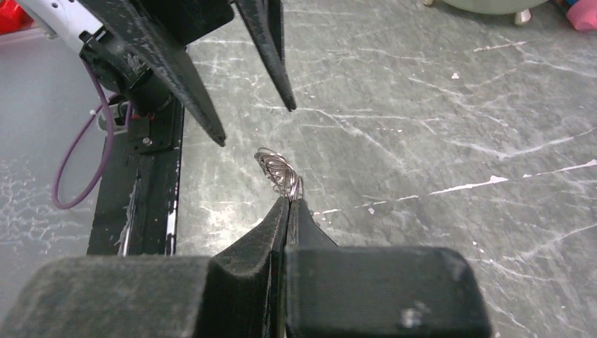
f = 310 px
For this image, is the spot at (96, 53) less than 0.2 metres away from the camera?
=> no
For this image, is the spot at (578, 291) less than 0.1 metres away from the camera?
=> no
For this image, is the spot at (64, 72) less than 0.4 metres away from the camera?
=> no
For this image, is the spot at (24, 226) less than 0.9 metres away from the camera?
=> yes
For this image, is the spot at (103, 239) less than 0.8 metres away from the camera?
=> yes
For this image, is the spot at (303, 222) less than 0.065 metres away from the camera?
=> no
